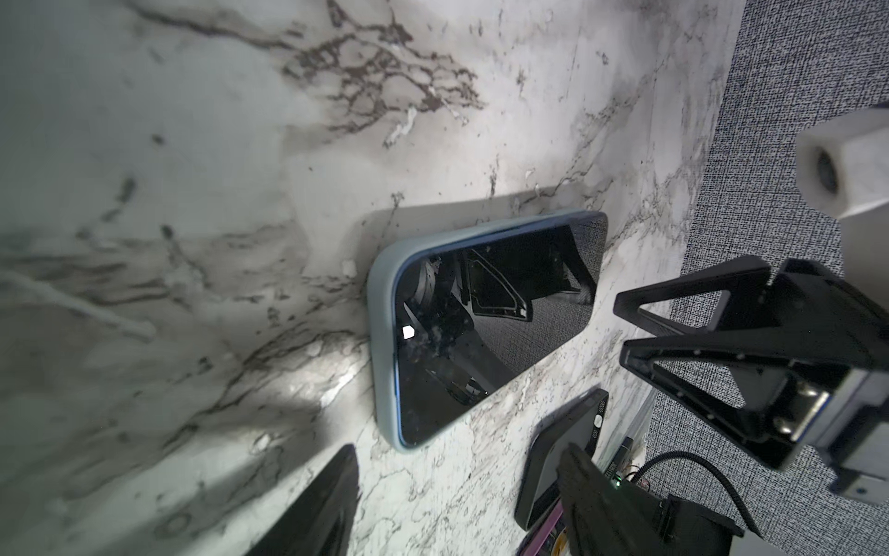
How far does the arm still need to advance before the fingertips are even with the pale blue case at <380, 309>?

approx. 1.8 centimeters

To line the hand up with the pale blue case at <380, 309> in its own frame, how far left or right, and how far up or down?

left: 2.1 centimeters, up: 4.1 centimeters

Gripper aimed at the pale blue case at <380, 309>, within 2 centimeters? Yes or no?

no

